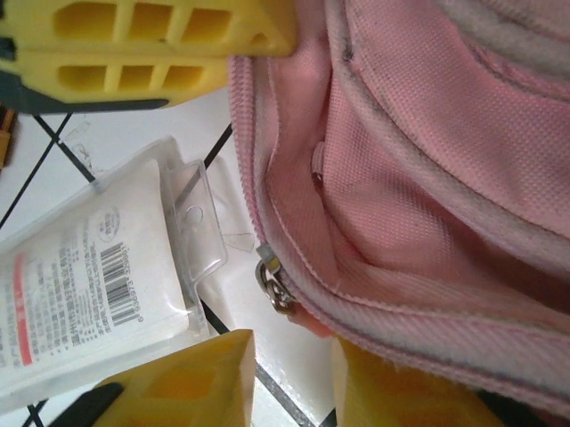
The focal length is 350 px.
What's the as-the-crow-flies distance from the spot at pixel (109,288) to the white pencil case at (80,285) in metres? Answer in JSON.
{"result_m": 0.018}

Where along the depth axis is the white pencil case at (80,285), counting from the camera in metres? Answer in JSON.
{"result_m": 0.152}

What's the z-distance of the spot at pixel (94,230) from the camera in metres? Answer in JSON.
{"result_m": 0.154}

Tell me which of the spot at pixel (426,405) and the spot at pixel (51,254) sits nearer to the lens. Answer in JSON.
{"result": "spot at pixel (426,405)"}

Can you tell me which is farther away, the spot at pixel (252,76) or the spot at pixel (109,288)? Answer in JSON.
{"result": "spot at pixel (109,288)"}

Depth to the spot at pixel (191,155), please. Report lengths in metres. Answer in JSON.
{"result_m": 0.152}

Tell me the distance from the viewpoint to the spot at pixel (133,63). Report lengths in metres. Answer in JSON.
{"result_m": 0.074}

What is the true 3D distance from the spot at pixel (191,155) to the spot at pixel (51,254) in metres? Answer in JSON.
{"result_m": 0.082}

